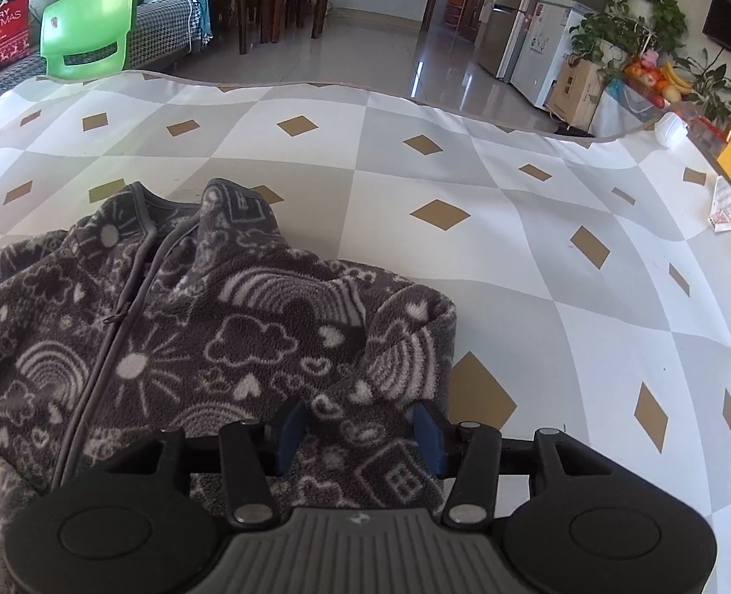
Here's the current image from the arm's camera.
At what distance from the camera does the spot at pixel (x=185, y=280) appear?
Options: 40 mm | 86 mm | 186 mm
186 mm
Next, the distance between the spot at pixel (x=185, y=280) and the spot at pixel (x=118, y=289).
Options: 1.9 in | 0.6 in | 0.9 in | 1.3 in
1.9 in
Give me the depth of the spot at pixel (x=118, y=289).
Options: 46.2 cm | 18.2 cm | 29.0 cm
18.2 cm
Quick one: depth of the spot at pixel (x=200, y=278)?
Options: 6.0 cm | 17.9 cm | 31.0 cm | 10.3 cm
17.9 cm
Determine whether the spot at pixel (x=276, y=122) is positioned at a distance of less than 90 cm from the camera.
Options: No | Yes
Yes
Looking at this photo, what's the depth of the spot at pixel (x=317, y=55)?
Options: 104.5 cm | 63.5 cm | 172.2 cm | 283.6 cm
172.2 cm
